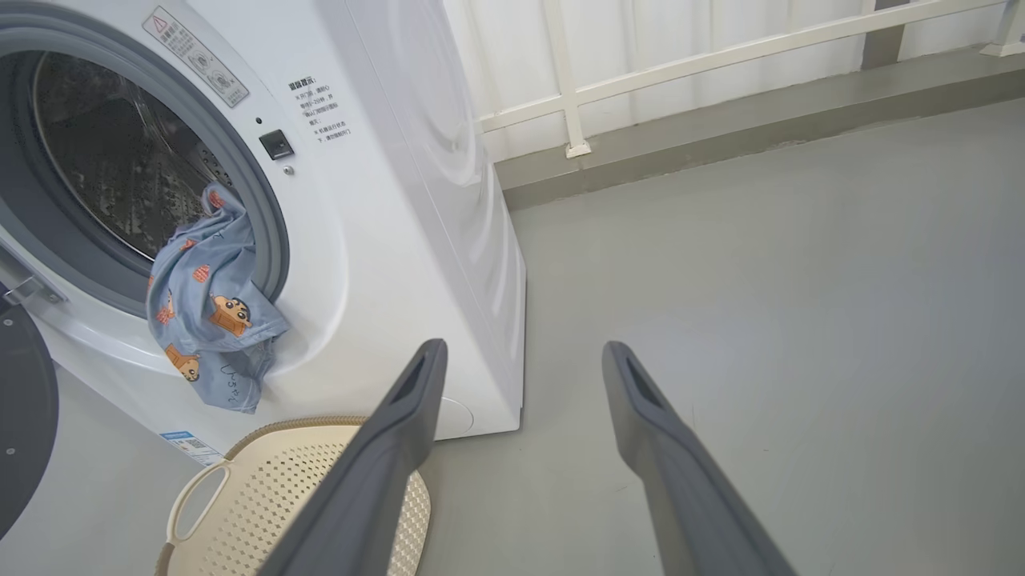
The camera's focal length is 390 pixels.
Which has the larger distance to the camera, the clothes at (208, 312) or the grey kerb at (720, 136)?
The grey kerb

How much length does the clothes at (208, 312) have?
Approximately 9.0 in

